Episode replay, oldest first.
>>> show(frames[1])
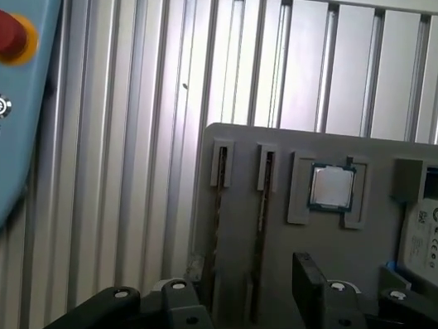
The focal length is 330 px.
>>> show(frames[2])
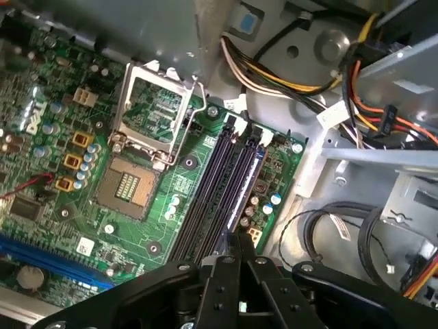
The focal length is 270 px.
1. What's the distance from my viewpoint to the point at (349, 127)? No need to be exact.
about 21 cm
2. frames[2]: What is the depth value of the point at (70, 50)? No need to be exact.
about 20 cm
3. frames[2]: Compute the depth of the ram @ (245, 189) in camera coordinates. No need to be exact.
about 19 cm
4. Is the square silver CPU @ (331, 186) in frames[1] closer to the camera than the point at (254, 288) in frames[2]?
no
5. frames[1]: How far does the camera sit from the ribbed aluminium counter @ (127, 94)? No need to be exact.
about 27 cm
